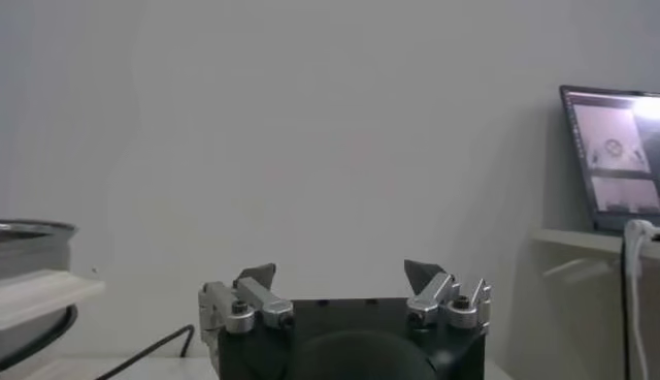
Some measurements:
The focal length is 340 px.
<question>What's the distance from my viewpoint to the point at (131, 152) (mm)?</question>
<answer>522</answer>
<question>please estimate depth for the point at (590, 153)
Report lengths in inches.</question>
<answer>21.5</answer>
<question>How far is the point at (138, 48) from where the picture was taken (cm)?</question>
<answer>52.3</answer>
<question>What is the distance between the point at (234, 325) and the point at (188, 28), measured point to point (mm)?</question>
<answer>539</answer>
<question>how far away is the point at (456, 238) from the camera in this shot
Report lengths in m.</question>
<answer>0.590</answer>
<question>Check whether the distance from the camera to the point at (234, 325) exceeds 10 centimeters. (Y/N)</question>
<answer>Y</answer>
